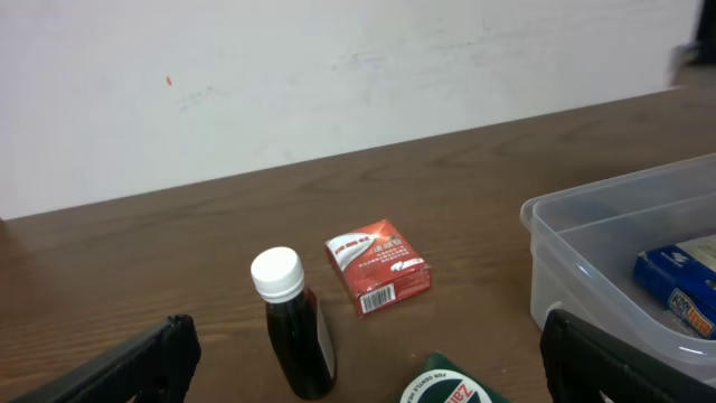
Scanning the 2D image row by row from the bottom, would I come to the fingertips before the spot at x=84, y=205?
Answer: Yes.
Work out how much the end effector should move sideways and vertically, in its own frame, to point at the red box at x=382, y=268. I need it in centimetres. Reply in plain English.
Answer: To center the red box at x=382, y=268 on the tool axis, the gripper moves 1.9 cm right and 11.9 cm down.
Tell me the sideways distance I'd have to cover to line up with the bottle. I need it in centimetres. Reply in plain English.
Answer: The lateral offset of the bottle from the gripper fingertips is 3.9 cm left.
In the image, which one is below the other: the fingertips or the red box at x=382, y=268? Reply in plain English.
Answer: In the image, the fingertips are below the red box at x=382, y=268.
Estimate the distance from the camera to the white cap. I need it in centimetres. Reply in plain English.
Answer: The z-distance from the camera to the white cap is 22.0 cm.
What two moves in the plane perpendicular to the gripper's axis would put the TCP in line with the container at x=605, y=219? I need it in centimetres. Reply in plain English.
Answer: The in-plane displacement from the gripper axis to the container at x=605, y=219 amounts to 18.3 cm right and 5.8 cm down.
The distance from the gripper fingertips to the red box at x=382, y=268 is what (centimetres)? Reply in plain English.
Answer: Measured from the fingertips, the red box is 22.4 cm away.
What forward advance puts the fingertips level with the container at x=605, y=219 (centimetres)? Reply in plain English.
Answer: To be level with the container at x=605, y=219, the gripper must still advance 16.6 cm.
